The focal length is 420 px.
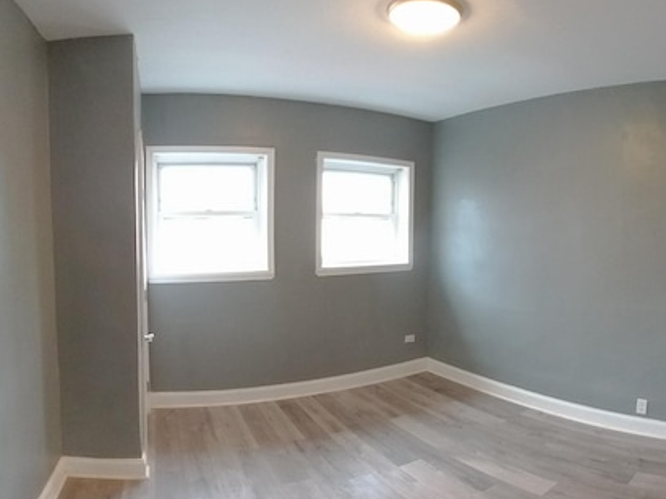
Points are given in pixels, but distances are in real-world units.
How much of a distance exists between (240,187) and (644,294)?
3151mm

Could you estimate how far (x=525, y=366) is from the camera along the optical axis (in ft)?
11.0

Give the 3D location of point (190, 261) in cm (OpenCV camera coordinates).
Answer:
(-115, 10, 346)

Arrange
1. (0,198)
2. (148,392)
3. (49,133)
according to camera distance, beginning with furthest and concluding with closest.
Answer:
(148,392)
(49,133)
(0,198)

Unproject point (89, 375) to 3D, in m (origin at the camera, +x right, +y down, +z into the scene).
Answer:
(-1.31, 0.68, 2.34)

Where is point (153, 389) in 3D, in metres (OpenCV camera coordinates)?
(-1.38, 1.09, 3.31)

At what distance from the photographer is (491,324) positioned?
360 centimetres

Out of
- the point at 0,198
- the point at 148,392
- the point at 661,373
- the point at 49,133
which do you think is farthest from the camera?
the point at 148,392

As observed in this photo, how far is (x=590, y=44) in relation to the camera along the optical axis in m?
2.18

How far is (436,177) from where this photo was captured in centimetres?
411

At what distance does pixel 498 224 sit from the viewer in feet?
11.7

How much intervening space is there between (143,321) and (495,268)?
9.09ft

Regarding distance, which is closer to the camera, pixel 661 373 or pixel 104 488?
pixel 104 488

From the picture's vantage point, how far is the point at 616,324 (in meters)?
2.89

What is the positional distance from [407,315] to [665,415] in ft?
6.92

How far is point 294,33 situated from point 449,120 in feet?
7.25

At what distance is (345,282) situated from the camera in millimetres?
3750

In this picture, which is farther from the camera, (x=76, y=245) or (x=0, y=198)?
(x=76, y=245)

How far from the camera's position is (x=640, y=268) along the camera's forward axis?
2.79m

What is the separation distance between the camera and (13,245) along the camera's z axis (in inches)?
75.0

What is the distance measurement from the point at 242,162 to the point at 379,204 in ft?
4.45

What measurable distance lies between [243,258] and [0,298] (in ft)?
6.15
